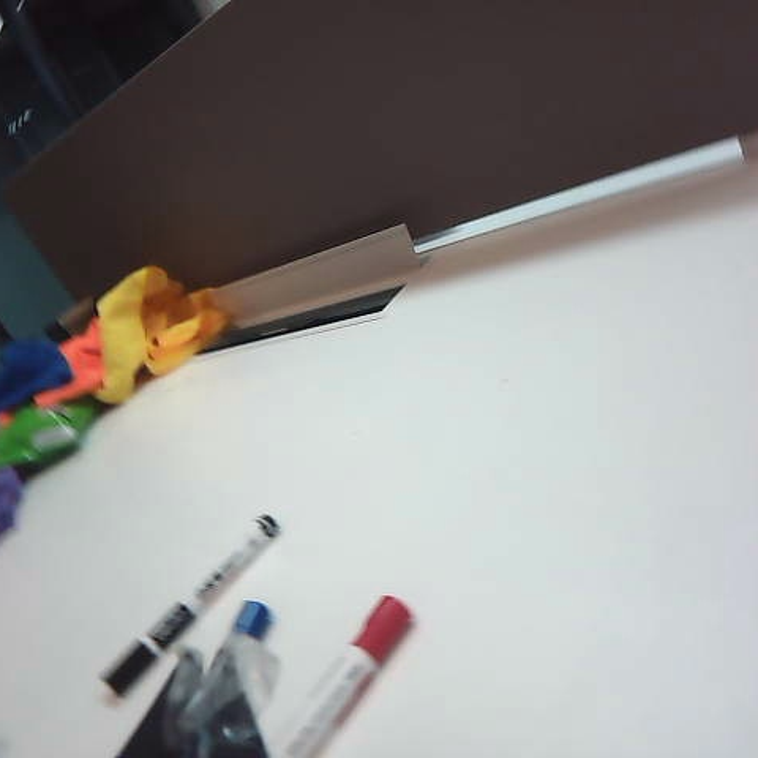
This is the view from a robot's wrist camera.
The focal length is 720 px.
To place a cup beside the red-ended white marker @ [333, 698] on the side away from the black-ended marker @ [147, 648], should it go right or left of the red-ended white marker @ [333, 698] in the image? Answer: Right.
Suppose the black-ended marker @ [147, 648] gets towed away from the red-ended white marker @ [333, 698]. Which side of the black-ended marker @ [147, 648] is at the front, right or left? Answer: Left.
